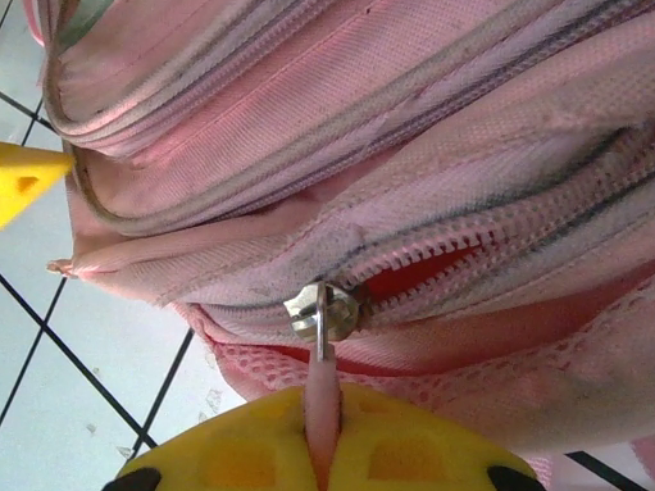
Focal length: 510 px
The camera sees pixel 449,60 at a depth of 10cm.
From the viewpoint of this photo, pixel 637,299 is 10cm away.
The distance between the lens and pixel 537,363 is 11cm.
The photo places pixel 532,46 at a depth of 9cm.
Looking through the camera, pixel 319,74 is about 12cm away.
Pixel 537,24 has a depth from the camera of 9cm.
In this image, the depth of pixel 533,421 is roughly 11cm.
